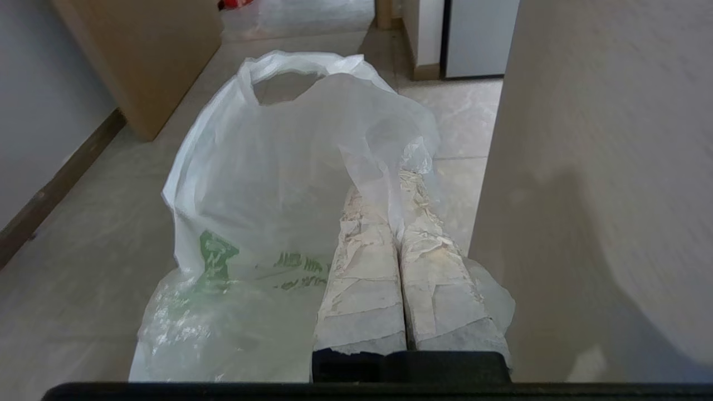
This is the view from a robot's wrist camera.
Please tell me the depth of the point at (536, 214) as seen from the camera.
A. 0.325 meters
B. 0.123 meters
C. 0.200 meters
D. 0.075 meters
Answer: A
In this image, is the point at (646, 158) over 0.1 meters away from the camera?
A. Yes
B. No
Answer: A
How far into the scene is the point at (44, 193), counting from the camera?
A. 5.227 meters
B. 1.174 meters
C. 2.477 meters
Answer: B
